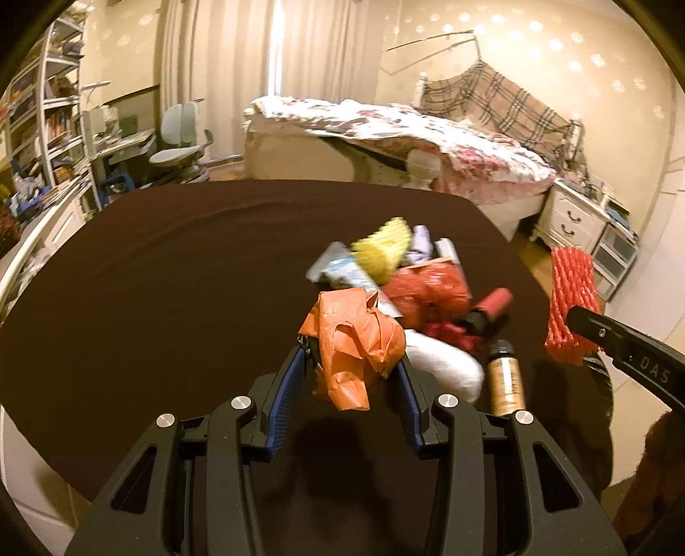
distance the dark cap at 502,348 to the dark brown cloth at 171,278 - 12.4 inches.
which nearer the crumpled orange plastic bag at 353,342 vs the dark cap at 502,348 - The crumpled orange plastic bag.
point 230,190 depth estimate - 15.7 inches.
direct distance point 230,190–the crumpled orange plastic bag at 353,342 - 16.0 inches.
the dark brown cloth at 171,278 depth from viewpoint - 9.1 inches.
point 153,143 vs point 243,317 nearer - Point 243,317.
